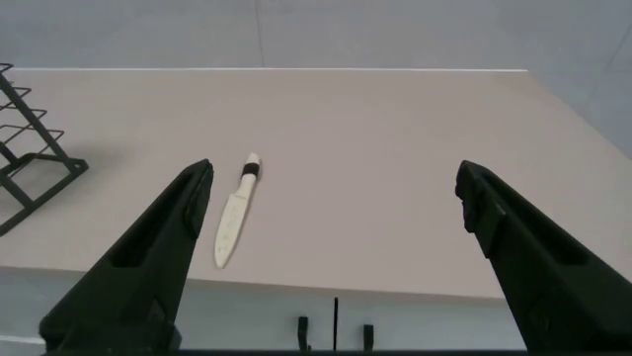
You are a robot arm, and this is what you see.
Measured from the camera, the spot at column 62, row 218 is 383mm away.
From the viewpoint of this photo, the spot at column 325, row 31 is 735mm away.
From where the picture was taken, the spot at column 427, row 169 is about 434mm away.
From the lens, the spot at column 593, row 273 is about 70mm away.
